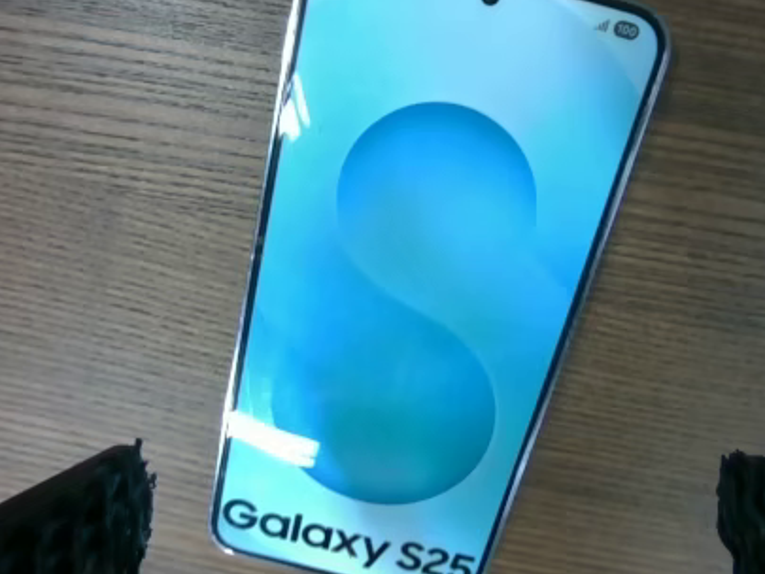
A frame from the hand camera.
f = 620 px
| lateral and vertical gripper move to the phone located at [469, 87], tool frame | right by 0.005 metres, then up by 0.051 metres |
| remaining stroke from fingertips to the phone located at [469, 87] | 0.052 metres |
